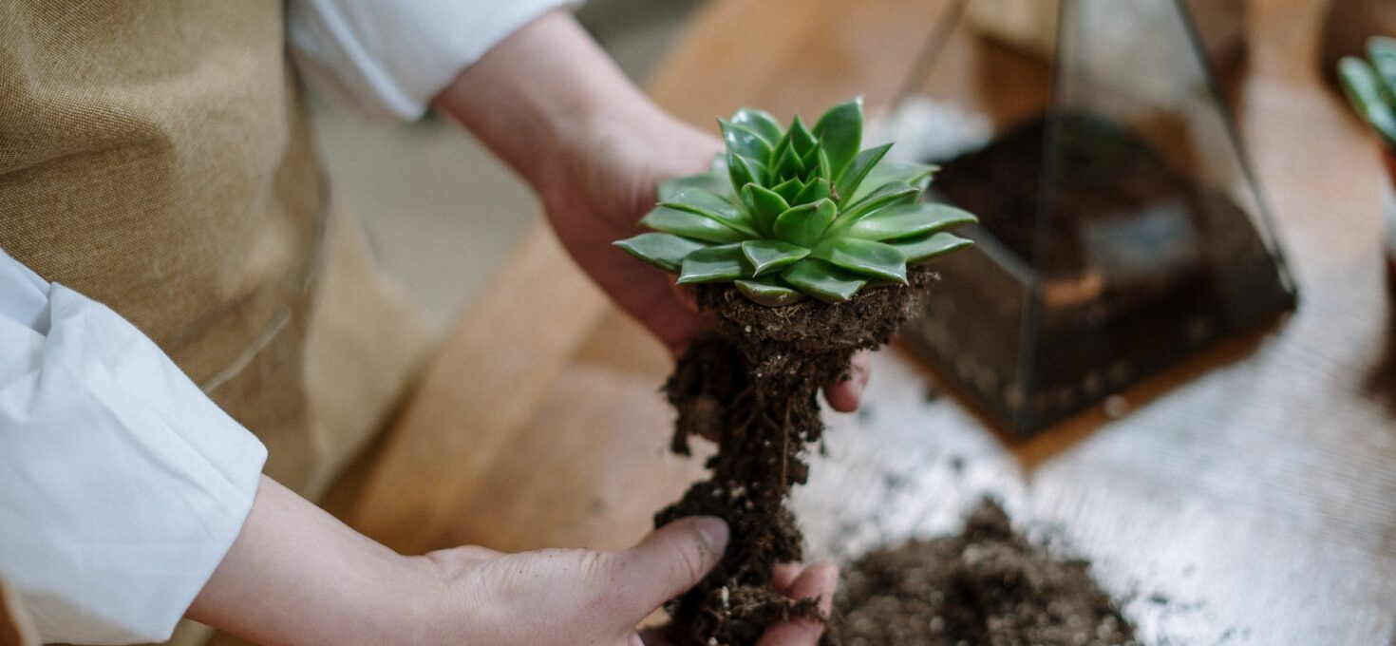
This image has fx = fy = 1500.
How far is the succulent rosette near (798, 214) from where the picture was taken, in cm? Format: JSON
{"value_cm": 48.3}

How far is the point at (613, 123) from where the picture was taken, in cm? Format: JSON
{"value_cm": 60.7}

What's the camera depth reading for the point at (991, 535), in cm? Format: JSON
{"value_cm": 60.0}

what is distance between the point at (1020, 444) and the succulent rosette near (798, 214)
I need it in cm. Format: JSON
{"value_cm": 21.2}

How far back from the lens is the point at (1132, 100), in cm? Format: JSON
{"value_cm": 66.2}

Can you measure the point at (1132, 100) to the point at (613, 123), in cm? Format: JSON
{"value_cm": 23.3}

